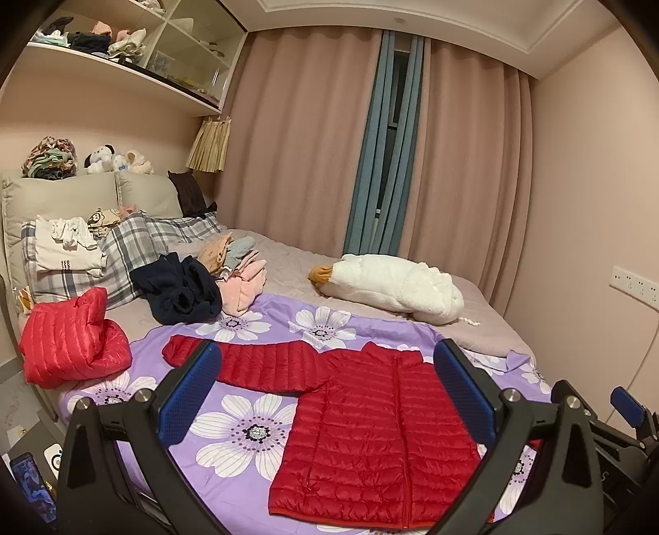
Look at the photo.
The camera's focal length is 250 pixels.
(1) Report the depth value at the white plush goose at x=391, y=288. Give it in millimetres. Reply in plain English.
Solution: Approximately 881 millimetres.
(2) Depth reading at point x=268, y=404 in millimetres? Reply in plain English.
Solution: Maybe 474 millimetres.
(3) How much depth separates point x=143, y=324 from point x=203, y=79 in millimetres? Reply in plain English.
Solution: About 634 millimetres further away.
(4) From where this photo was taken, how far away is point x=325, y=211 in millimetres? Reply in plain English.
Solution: Approximately 1583 millimetres.
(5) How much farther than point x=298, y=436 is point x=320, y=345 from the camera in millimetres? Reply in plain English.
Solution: Point x=320, y=345 is 346 millimetres farther back.
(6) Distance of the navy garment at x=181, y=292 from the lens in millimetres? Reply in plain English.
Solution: Depth: 688 millimetres.
